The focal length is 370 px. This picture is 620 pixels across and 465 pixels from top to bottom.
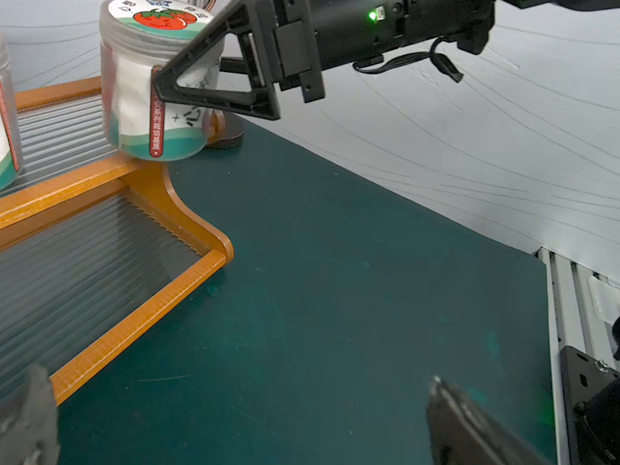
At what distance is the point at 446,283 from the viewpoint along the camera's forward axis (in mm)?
541

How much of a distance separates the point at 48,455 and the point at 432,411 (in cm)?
9.6

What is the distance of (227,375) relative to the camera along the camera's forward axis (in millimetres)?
343

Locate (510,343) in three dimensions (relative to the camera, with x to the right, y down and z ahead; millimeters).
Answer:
(221, 114, 493)

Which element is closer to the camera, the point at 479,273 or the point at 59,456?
the point at 59,456

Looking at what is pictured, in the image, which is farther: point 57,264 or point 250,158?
point 250,158

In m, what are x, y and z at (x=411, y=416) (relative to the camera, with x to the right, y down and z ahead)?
(0.086, 0.152, 0.380)

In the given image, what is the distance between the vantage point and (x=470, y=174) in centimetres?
66.6

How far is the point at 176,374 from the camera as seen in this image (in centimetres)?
32.8

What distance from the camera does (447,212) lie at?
0.71 metres

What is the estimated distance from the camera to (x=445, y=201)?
27.57 inches

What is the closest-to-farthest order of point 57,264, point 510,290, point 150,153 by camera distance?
point 150,153 → point 57,264 → point 510,290

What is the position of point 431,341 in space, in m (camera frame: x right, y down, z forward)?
(0.126, 0.108, 0.456)

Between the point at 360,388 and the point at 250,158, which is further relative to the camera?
the point at 250,158

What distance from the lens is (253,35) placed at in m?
0.19

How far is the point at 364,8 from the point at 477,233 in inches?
20.71

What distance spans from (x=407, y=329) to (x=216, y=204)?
277 millimetres

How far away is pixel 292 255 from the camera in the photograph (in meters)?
0.48

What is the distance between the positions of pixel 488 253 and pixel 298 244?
302 mm

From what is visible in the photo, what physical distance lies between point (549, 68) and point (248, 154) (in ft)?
1.47

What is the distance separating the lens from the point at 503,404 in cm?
42.6

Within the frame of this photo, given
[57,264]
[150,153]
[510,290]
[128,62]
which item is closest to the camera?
[128,62]

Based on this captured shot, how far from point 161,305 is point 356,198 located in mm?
374
